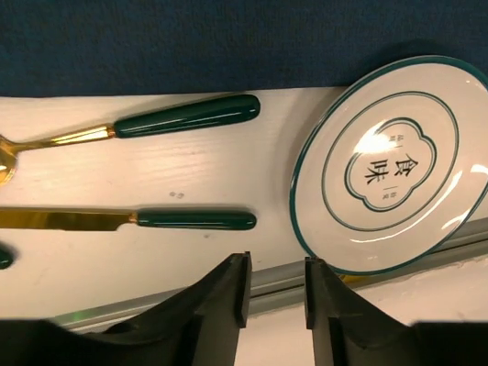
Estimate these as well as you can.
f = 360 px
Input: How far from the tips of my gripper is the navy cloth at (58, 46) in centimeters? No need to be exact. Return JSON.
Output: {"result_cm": 15}
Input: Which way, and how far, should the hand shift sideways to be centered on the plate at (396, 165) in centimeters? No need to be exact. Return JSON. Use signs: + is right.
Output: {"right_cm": 9}
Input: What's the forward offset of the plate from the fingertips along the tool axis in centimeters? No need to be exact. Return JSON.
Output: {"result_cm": 13}
